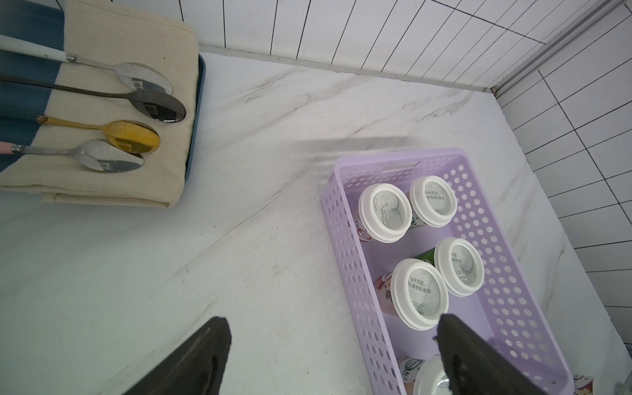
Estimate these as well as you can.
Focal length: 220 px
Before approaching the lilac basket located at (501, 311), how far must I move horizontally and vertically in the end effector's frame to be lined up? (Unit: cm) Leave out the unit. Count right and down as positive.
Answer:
27.6, 21.8
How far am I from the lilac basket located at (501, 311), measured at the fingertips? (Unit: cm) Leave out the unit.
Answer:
39.2
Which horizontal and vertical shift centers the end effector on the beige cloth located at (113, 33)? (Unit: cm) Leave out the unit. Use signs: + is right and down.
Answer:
-26.2, -13.4
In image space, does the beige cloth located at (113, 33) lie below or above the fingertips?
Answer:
above
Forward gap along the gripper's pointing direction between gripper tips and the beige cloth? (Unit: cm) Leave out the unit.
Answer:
26.7
